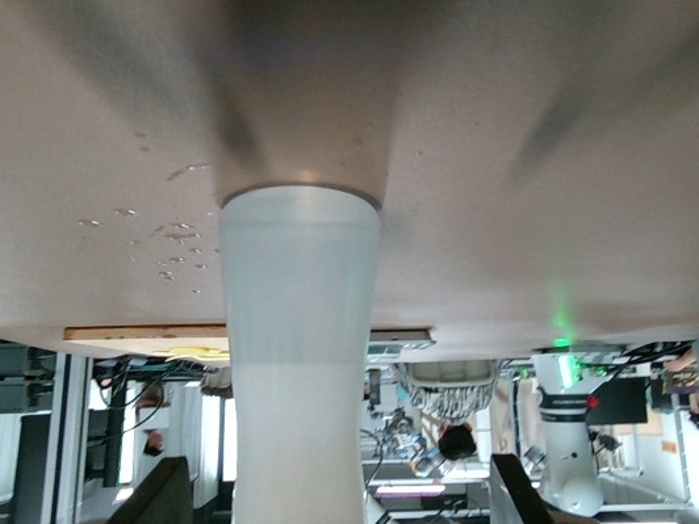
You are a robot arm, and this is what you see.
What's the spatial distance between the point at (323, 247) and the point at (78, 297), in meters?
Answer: 0.326 meters.
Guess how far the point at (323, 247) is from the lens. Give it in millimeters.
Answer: 196 millimeters.
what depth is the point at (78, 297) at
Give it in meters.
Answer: 0.436 meters.
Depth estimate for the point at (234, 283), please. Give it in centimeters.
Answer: 21.0 centimeters.
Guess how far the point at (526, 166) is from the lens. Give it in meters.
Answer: 0.185 meters.
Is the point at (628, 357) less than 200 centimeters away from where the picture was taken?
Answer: Yep.
